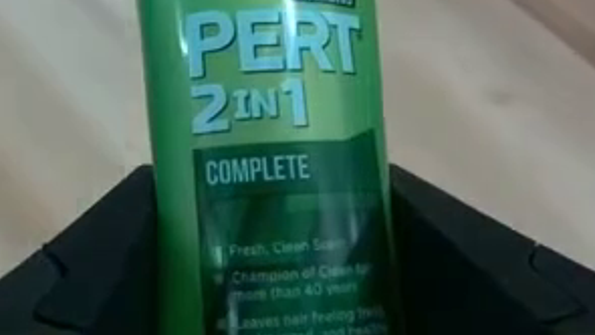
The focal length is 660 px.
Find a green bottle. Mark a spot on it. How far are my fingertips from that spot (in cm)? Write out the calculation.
Where the fingertips would meet: pixel (281, 201), depth ≈ 10.9 cm
Green bottle: pixel (269, 134), depth ≈ 7.6 cm
Forward = object depth - fingertip depth = 7.6 - 10.9 = -3.3 cm
Right of the fingertips ≈ -0.5 cm
Down from the fingertips ≈ -1.3 cm
Total distance = sqrt(forward^2 + right^2 + down^2) = sqrt((-3.3)^2 + (-0.5)^2 + (-1.3)^2) = 3.6 cm
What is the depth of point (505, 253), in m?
0.073
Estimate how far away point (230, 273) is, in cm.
7.3
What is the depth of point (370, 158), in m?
0.079
